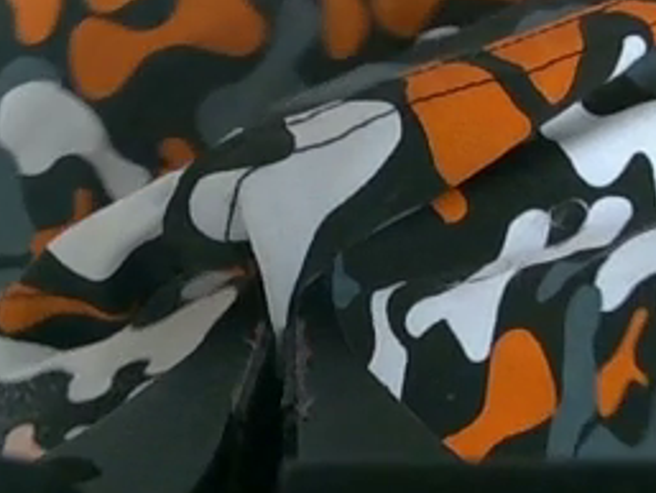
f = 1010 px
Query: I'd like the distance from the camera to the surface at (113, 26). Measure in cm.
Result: 33.3cm
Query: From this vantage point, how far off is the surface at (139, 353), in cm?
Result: 15.6cm
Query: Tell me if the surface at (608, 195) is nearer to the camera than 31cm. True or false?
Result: true
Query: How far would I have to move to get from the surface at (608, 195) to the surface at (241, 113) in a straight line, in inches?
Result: 6.9in
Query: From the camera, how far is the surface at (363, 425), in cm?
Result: 8.7cm
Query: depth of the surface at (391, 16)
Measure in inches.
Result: 13.3in
